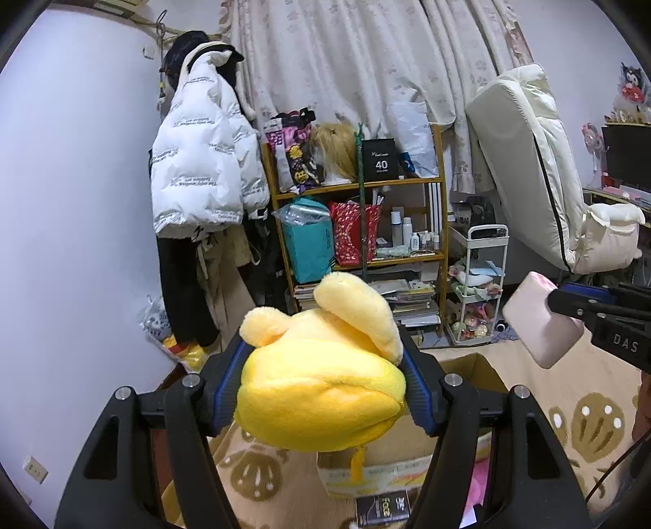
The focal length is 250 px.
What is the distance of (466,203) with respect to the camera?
83.8cm

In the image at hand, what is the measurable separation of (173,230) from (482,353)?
2.676 ft

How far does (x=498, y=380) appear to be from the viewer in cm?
25.0

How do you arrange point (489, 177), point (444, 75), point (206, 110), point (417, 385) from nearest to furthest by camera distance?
point (417, 385) < point (206, 110) < point (444, 75) < point (489, 177)

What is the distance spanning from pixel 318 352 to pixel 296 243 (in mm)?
876

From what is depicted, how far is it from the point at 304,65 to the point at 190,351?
1384 mm

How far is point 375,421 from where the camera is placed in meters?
0.080

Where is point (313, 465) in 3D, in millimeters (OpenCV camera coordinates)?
(-12, 299, 288)

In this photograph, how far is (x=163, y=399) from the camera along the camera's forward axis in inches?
2.53

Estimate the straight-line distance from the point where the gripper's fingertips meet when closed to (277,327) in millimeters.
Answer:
44

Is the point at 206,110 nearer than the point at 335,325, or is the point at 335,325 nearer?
the point at 335,325

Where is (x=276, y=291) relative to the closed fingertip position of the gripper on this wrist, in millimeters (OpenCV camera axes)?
(-206, 83, 1005)

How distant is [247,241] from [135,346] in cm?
67.8

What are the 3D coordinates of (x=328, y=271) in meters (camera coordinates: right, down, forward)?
(0.026, 0.023, 1.020)

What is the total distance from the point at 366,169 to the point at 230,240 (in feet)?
1.974

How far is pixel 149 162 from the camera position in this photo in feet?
2.340

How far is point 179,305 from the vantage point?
815 millimetres

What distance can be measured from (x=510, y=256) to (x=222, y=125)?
5.185ft

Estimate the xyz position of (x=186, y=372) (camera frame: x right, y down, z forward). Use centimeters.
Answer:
(-68.1, 54.0, 104.8)

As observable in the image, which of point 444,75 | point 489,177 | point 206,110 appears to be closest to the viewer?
point 206,110

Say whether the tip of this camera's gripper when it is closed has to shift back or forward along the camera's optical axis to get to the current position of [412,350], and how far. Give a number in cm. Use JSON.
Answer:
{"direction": "back", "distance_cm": 3.8}

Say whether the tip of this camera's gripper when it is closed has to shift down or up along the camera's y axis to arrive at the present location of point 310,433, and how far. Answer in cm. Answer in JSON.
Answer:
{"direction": "down", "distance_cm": 2.9}

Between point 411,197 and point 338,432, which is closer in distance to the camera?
point 338,432

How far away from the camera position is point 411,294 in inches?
41.86

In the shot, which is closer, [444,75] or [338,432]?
[338,432]

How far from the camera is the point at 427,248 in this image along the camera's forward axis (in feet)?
3.414

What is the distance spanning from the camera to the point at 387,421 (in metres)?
0.085
